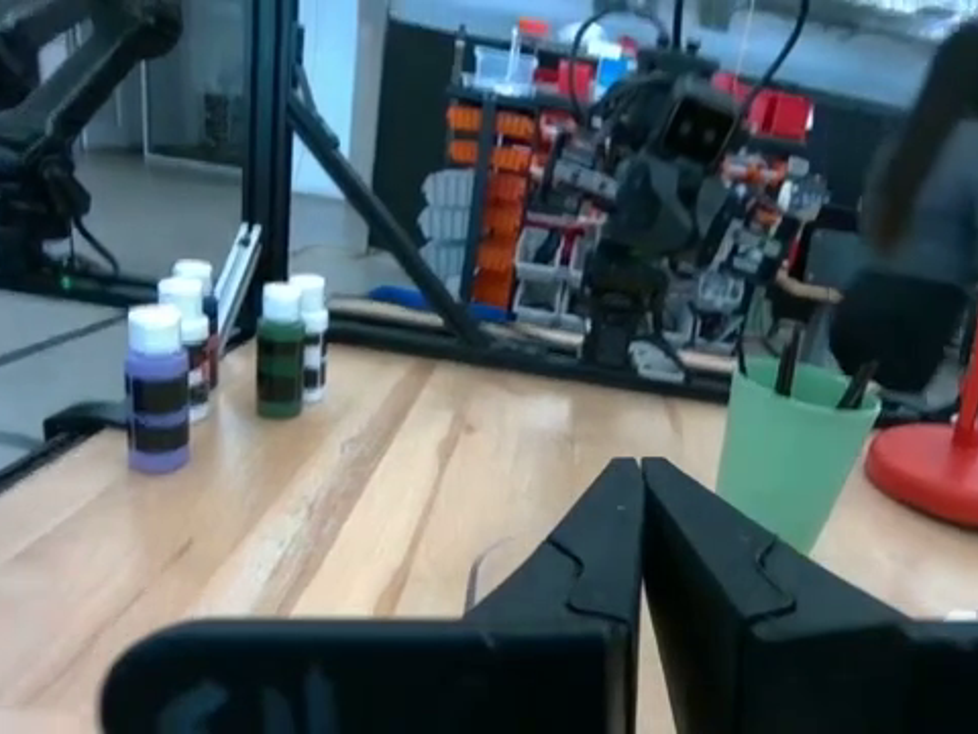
<question>In a copy of this image mirrored top-to-bottom, is the purple bottle at <157, 357> to the left or right of the green cup at <793, 439>?</question>
<answer>left</answer>
<question>If a caption for this image read 'the green cup at <793, 439> is on the left, the purple bottle at <157, 357> is on the right', would the caption contain an error?</question>
<answer>yes</answer>
